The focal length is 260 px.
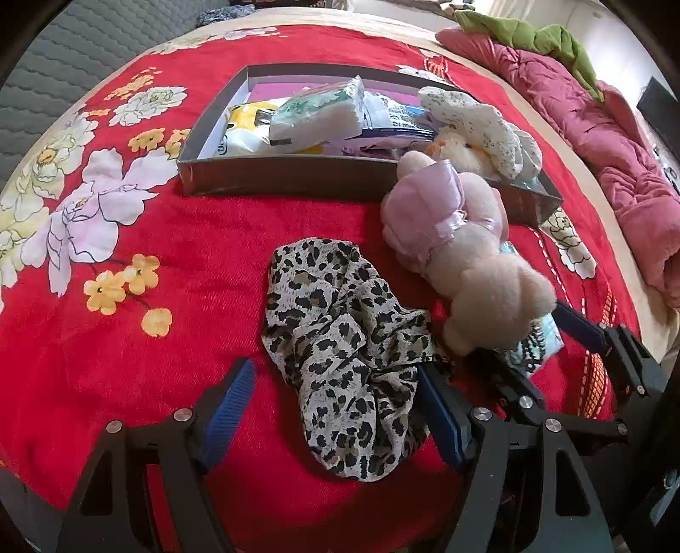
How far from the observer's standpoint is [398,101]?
249 mm

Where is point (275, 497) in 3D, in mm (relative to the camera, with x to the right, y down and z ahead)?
(-27, 90, 87)

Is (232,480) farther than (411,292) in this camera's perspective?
No

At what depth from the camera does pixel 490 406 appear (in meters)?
0.112

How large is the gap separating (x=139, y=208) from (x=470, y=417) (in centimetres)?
19.2

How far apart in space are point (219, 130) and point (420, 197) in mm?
173

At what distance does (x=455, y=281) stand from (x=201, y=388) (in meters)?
0.120

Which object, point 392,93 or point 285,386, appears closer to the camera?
point 285,386

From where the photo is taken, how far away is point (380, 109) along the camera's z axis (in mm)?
158

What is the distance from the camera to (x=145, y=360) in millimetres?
100

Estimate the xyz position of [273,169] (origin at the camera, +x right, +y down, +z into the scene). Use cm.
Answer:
(-3.4, -6.8, 13.1)

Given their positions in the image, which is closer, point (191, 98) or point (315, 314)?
point (315, 314)

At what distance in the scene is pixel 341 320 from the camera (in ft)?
0.349

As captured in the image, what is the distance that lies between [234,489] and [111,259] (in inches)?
5.44

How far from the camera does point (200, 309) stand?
0.387 feet

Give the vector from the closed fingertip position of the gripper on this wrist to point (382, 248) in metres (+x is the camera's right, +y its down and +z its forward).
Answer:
(0.026, -0.059, 0.014)

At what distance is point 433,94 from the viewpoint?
0.461 feet

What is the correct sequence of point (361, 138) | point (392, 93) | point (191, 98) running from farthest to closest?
point (392, 93)
point (191, 98)
point (361, 138)

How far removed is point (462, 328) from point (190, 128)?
0.845 ft

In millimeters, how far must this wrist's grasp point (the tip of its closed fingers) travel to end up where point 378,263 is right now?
56

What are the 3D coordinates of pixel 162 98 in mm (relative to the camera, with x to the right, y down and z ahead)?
(-206, -231, 196)

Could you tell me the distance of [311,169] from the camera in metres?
0.134

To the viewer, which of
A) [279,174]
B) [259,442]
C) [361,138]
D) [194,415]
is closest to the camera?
[194,415]

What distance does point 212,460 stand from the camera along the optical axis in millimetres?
61

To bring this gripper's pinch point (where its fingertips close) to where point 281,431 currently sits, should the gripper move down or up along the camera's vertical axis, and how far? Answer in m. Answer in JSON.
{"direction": "down", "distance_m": 0.026}

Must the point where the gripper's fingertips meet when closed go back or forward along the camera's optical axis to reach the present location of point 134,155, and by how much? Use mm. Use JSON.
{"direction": "forward", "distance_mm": 28}

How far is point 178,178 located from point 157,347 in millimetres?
121
